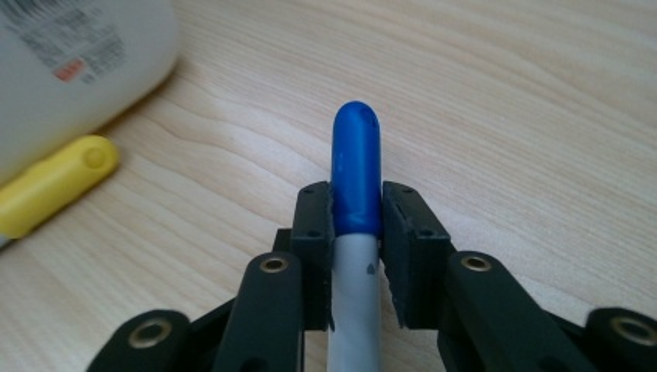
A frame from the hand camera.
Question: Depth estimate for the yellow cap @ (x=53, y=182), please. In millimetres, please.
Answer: roughly 124mm

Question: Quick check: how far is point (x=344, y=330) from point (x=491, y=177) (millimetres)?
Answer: roughly 92mm

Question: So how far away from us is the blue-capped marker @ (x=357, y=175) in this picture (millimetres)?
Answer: roughly 97mm

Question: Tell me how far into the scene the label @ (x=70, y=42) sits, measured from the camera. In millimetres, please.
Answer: roughly 113mm

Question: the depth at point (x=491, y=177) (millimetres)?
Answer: roughly 135mm

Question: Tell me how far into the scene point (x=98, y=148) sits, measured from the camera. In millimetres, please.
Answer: roughly 130mm

